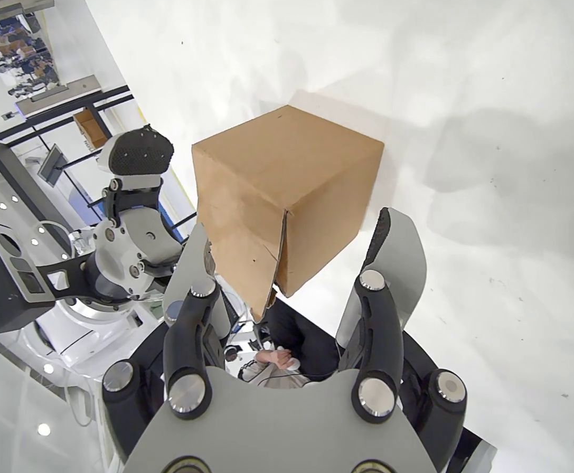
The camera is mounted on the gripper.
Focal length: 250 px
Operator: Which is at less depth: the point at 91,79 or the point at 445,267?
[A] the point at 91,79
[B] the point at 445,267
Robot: B
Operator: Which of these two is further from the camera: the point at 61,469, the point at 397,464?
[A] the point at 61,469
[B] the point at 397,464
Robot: A
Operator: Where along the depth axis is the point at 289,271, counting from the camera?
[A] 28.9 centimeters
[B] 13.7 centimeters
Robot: B
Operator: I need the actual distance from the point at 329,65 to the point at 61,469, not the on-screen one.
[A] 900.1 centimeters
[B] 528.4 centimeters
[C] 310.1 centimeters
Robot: B
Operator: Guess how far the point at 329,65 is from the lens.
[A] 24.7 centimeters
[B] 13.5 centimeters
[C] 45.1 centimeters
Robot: B
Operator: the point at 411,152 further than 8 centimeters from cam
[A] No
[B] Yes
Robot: B
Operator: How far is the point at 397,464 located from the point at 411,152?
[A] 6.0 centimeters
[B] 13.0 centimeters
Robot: B
